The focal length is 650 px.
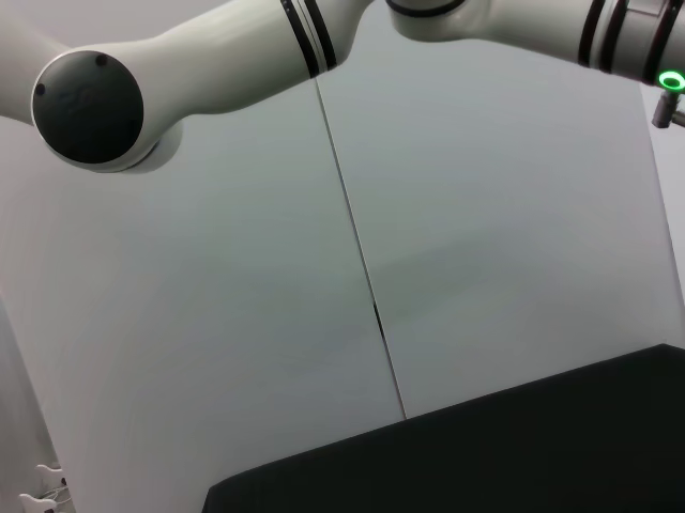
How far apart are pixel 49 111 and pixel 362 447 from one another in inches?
22.13

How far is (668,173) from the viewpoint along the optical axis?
0.836 metres

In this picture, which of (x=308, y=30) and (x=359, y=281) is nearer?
(x=308, y=30)

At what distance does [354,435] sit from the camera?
32.97 inches

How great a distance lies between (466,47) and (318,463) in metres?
0.532

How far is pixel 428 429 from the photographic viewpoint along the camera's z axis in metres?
0.802

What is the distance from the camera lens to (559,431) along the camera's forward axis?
0.719 meters

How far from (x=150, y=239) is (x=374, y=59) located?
0.340m

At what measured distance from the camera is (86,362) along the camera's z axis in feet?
2.555

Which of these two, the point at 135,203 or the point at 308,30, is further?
the point at 135,203

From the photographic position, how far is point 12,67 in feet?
1.248

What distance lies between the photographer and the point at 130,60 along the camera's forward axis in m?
0.374

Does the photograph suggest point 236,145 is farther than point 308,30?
Yes

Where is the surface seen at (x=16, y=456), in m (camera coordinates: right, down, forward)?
(-1.732, 1.036, 3.402)

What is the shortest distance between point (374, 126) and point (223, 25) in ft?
1.353

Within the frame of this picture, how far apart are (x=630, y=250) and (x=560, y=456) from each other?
33.0 cm

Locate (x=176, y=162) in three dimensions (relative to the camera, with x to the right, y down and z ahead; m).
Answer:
(-0.202, -0.111, 0.758)

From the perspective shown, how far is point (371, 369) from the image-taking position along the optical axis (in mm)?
829

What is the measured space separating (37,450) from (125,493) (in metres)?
3.176

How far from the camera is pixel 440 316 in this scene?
0.832m

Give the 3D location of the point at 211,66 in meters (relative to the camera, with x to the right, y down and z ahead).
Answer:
(-0.081, -0.113, 0.383)
